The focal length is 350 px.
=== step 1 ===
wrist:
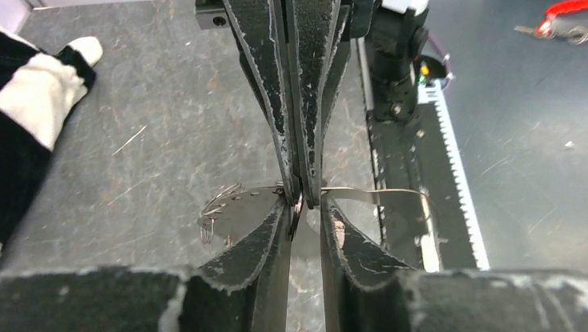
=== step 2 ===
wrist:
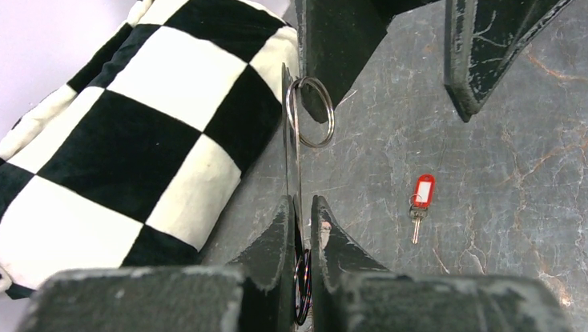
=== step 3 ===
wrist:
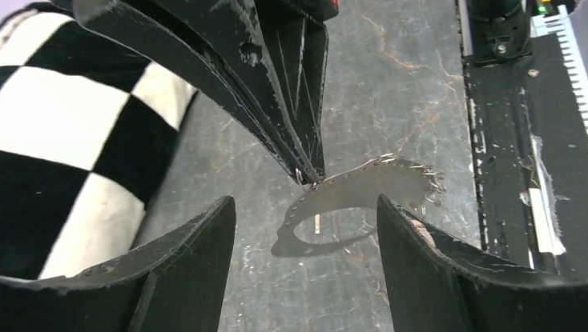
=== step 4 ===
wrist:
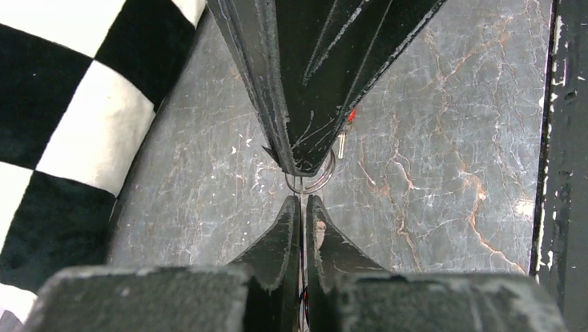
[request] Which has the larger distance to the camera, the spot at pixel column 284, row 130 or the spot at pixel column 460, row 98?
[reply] The spot at pixel column 460, row 98.
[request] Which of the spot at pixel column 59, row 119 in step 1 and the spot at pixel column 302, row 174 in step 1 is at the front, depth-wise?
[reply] The spot at pixel column 302, row 174 in step 1.
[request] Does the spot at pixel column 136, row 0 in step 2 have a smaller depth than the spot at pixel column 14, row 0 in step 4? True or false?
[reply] False.
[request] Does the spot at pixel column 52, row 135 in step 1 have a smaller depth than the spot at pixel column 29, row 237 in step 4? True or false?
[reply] False.
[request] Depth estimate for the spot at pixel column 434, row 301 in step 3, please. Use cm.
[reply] Approximately 8.0 cm.
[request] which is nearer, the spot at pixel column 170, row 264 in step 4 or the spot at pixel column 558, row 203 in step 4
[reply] The spot at pixel column 558, row 203 in step 4.
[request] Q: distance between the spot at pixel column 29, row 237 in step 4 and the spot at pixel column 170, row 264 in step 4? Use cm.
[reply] Approximately 15.9 cm.
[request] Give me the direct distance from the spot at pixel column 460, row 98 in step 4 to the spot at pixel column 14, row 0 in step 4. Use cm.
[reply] Approximately 53.0 cm.
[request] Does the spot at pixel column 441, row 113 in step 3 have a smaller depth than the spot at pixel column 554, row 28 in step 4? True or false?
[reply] False.
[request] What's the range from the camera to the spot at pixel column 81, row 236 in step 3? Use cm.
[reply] Approximately 48.0 cm.
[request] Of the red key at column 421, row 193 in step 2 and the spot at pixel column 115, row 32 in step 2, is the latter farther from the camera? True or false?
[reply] True.
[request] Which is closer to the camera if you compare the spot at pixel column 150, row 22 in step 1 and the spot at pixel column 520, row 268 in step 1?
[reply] The spot at pixel column 520, row 268 in step 1.
